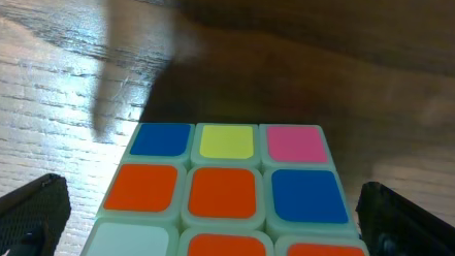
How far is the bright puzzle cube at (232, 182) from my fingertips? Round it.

roughly 0.02 metres

